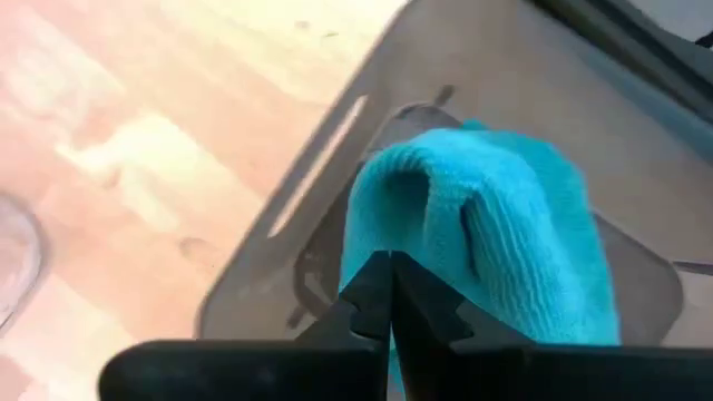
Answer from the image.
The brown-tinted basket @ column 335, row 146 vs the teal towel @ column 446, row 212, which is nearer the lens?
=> teal towel
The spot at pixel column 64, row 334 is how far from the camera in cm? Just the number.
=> 17.9
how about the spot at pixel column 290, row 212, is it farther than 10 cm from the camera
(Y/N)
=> Y.
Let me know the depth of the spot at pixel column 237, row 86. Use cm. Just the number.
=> 18.3
